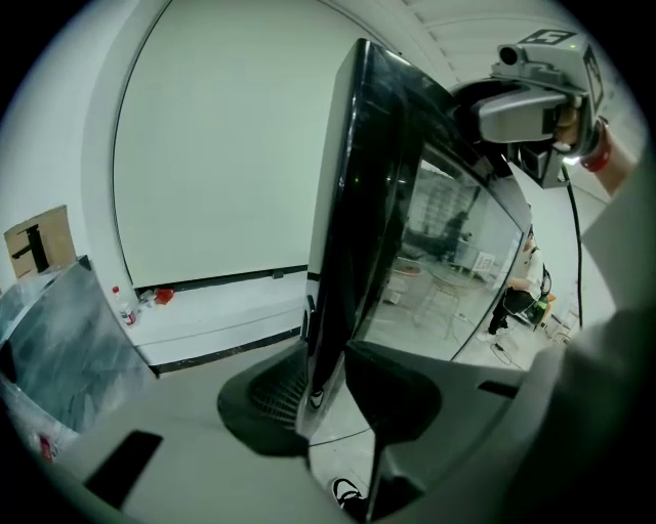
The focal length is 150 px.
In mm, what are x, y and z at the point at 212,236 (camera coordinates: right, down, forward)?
(-597, -138, 698)

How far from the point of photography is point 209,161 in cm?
54.0

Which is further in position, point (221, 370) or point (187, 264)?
point (221, 370)

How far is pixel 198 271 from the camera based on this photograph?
714 millimetres

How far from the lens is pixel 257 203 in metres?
0.767

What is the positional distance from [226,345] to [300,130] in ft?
4.392

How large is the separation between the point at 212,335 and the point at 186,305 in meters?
0.232

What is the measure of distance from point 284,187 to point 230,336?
921 mm

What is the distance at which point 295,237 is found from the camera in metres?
0.996

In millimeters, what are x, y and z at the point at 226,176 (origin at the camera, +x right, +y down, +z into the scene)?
(-490, -423, 616)

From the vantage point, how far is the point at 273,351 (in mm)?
973

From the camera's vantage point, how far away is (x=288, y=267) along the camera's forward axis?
110.7 centimetres

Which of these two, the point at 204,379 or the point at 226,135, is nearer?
the point at 226,135

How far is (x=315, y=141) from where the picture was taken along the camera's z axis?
781 mm

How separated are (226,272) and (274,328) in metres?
0.468

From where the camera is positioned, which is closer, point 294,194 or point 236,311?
point 236,311

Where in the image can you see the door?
[379, 185]

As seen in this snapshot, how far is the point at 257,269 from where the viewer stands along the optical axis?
929 mm
